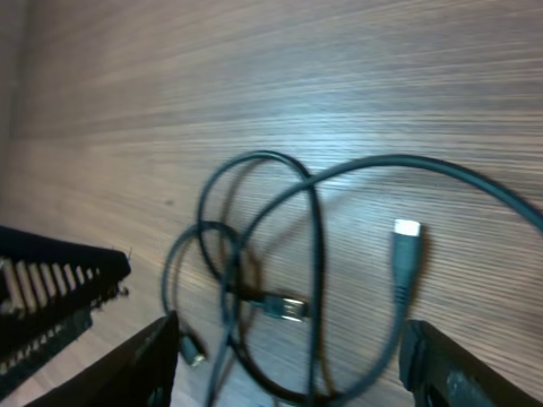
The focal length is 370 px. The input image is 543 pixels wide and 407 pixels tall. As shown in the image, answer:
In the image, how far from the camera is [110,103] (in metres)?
0.426

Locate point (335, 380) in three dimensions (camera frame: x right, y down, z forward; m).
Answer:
(0.039, 0.106, 0.217)

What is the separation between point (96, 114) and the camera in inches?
17.59

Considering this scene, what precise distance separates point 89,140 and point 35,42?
287 mm

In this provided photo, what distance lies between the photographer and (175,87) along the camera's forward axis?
0.347m

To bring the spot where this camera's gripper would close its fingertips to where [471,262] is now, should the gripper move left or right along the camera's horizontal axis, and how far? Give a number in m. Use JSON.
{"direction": "right", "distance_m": 0.093}

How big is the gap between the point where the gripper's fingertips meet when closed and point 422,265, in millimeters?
120

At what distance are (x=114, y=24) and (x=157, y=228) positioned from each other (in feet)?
0.857

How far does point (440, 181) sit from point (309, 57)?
0.125 metres

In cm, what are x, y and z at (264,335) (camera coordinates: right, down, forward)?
(-0.5, 9.1, 25.5)

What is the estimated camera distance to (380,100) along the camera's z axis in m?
0.212

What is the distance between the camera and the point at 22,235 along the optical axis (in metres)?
0.177

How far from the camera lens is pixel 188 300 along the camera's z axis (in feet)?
1.018

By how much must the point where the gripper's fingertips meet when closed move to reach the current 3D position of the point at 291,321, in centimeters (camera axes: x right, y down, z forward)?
(0.7, 4.3, 14.6)

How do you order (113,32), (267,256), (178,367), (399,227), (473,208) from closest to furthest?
(473,208) → (399,227) → (267,256) → (178,367) → (113,32)

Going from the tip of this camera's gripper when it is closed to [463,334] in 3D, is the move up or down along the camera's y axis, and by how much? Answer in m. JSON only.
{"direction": "down", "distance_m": 0.030}

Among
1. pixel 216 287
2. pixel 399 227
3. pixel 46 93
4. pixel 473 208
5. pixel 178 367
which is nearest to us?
pixel 473 208

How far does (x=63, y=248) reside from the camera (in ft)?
0.619

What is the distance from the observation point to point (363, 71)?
0.221 meters

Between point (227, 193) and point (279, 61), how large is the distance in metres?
0.106

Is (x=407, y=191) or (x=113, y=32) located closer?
(x=407, y=191)

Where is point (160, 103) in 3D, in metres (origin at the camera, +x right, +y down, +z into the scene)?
(-0.107, -0.097, 0.361)

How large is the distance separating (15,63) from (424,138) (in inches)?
28.33

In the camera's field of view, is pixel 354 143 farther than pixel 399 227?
Yes

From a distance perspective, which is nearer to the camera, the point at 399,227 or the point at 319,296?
the point at 399,227

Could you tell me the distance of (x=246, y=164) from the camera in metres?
0.279

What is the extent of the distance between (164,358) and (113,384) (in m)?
0.023
